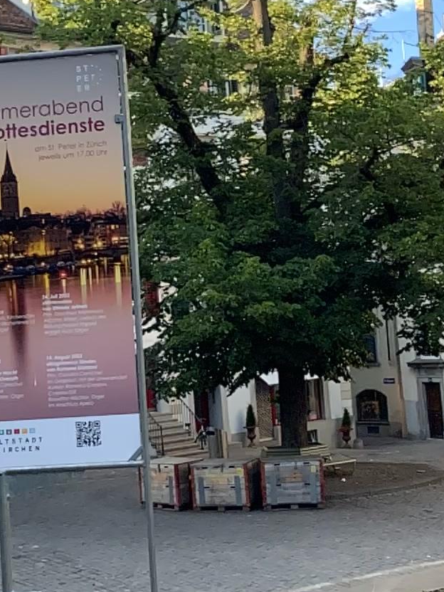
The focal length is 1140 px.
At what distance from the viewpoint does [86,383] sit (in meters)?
3.62

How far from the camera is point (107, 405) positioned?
3.58m

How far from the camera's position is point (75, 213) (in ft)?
11.9

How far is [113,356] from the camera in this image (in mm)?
3600

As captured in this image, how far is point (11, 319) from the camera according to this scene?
11.9ft
